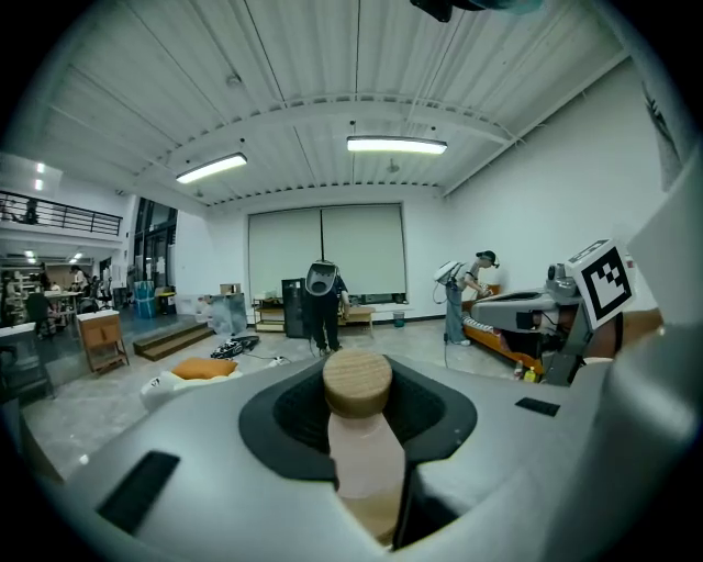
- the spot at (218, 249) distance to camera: 332 centimeters
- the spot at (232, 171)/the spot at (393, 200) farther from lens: the spot at (393, 200)
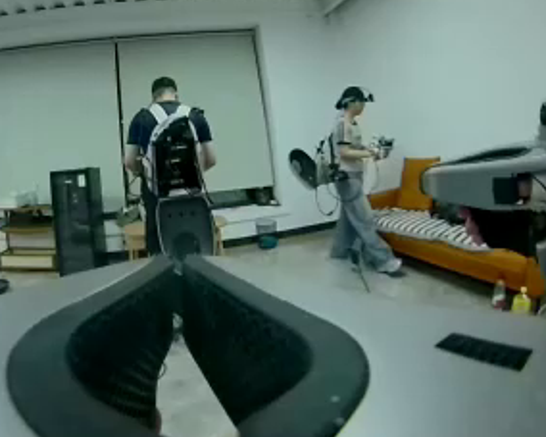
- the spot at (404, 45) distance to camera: 278 centimeters
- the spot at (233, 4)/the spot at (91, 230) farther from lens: the spot at (233, 4)
